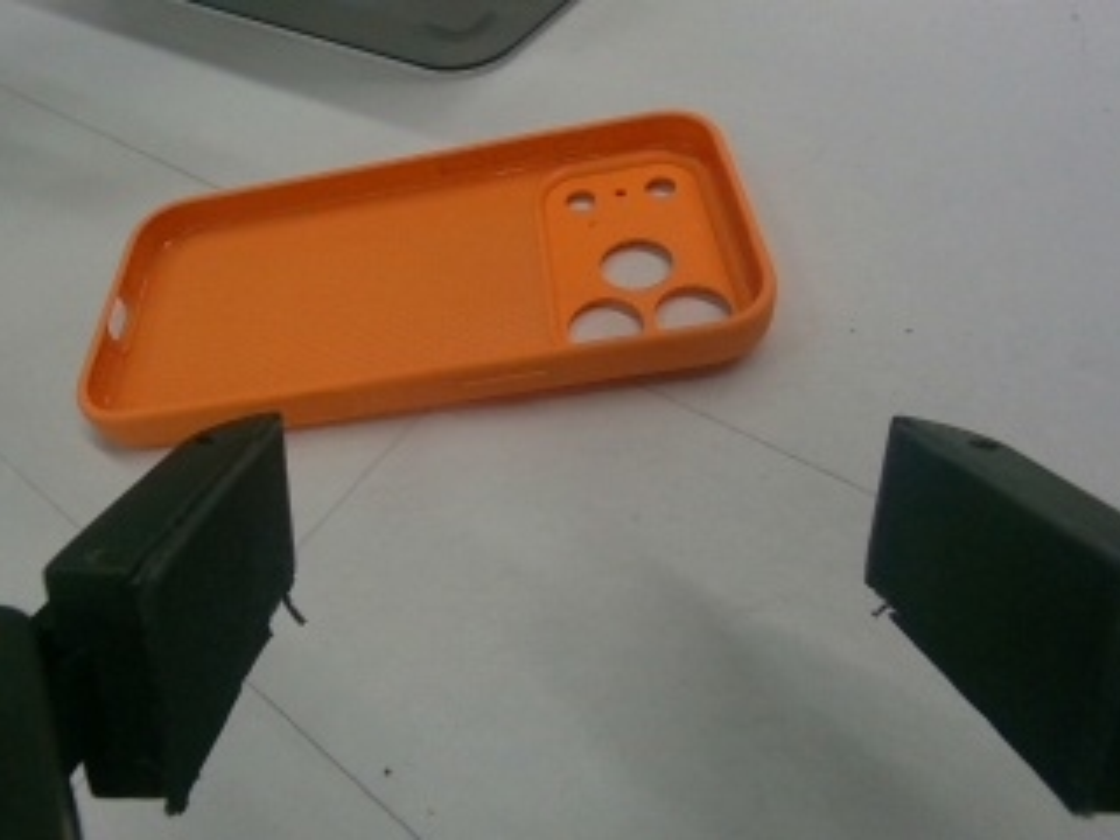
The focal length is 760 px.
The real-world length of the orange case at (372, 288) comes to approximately 0.155 meters.
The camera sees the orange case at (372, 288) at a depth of 0.186 meters.
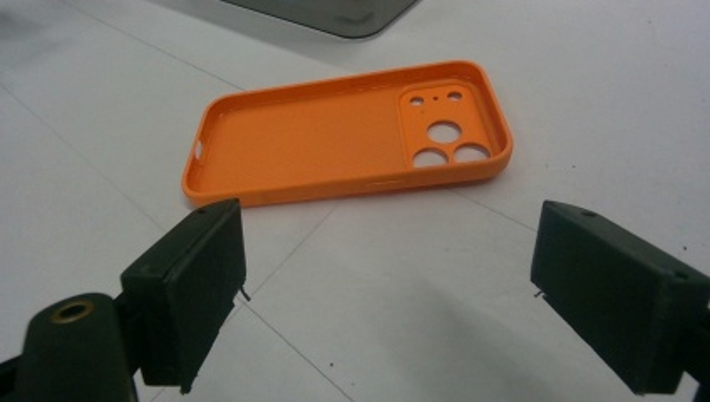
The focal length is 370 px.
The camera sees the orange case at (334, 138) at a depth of 0.189 meters.
